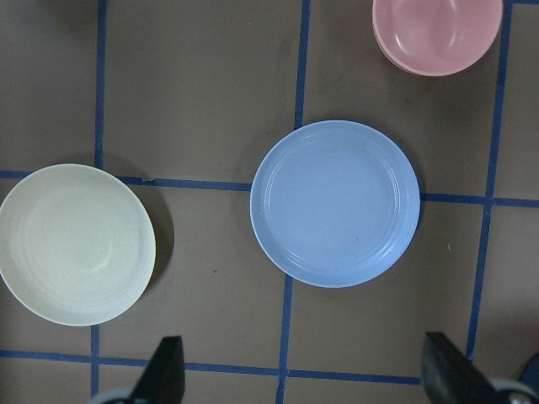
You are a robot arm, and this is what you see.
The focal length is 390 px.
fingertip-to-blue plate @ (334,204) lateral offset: Right: 65 mm
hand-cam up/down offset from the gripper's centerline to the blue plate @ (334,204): Up: 19 mm
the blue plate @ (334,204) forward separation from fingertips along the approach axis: 328 mm
